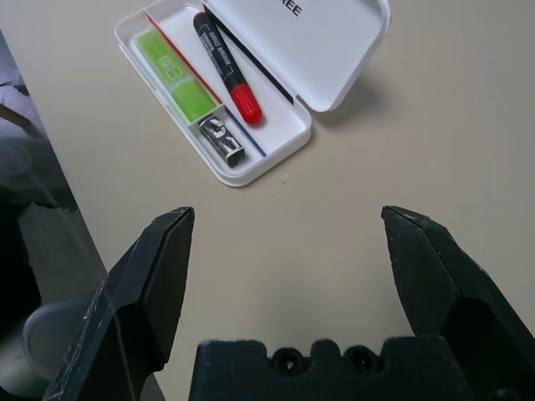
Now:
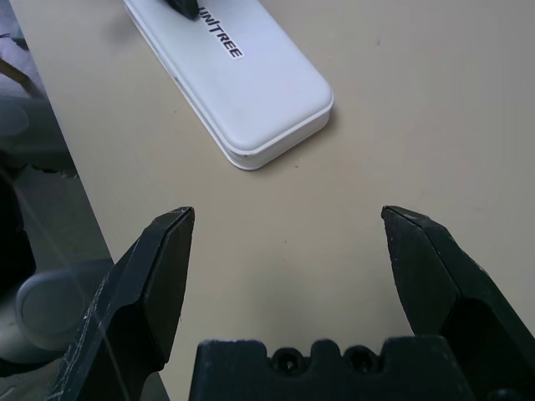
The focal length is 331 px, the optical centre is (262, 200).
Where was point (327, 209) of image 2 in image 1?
[315, 218]
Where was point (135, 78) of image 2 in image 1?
[127, 110]
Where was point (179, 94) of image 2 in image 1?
[169, 122]
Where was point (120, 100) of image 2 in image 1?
[115, 132]
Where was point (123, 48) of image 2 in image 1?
[116, 85]
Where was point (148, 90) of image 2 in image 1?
[140, 121]
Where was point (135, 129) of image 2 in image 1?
[130, 157]
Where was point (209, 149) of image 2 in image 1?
[200, 171]
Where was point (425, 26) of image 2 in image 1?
[394, 42]
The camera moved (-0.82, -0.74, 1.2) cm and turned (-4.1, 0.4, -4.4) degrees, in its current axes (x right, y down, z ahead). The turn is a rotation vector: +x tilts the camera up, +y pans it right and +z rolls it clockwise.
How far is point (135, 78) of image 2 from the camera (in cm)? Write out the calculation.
Match in image 1: (127, 110)
Lens distortion: small
Corrected for the turn = (127, 110) rotated by (4.1, -0.4, 4.4) degrees = (129, 73)
Shift in x = 129 - 135 = -6 px, too small to triangulate
Estimated depth ≈ 26.2 cm
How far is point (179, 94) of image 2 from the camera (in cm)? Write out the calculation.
Match in image 1: (169, 122)
Lens distortion: small
Corrected for the turn = (169, 122) rotated by (4.1, -0.4, 4.4) degrees = (172, 89)
Shift in x = 172 - 179 = -7 px, too small to triangulate
Estimated depth ≈ 25.7 cm
